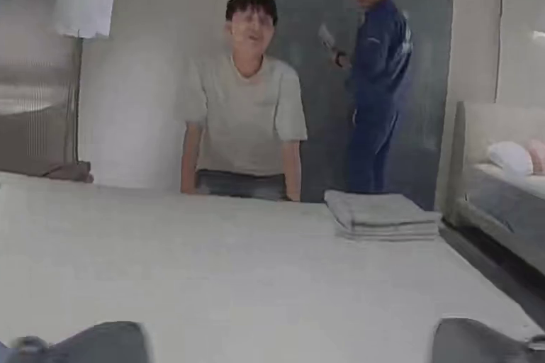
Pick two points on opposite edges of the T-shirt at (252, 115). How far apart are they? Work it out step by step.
True size ≈ 47.0 cm
Edge pixels: (180, 107), (304, 121)
Size in pixels = sqrt((304 - 180)^2 + (121 - 107)^2) = 125 px
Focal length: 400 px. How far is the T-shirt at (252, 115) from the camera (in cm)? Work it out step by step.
Depth = focal length * true size / size in pixels = 400 * 47.0 / 125 = 150.4 cm
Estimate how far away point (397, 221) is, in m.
1.056
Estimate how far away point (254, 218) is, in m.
1.151
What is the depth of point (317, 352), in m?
0.540
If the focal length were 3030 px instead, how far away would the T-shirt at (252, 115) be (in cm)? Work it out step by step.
Depth = focal length * true size / size in pixels = 3030 * 47.0 / 125 = 1139.3 cm
